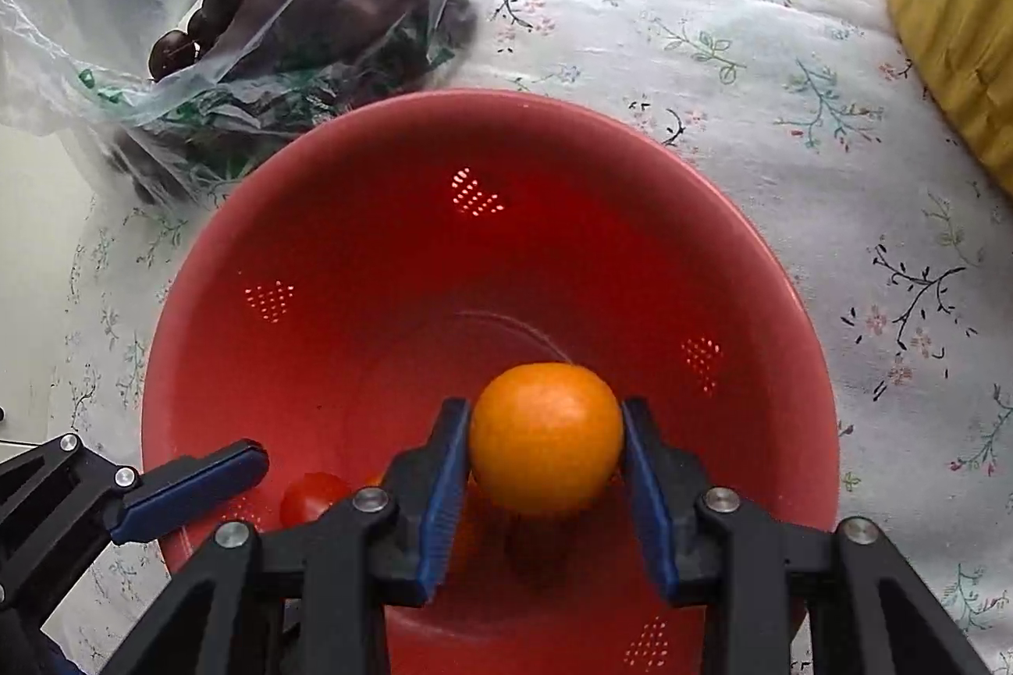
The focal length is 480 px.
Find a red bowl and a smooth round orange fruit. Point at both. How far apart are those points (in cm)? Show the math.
Red bowl: at (431, 243), depth ~ 14.9 cm
Smooth round orange fruit: at (548, 429), depth ~ 10.0 cm
Difference across the image ~ 5.8 cm
Depth difference = 14.9 - 10.0 = 4.9 cm
Distance = sqrt(difference across the image**2 + depth difference**2) = sqrt(5.8**2 + 4.9**2) = 7.6 cm
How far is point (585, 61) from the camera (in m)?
0.18
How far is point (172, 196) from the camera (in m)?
0.20
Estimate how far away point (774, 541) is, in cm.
6.5
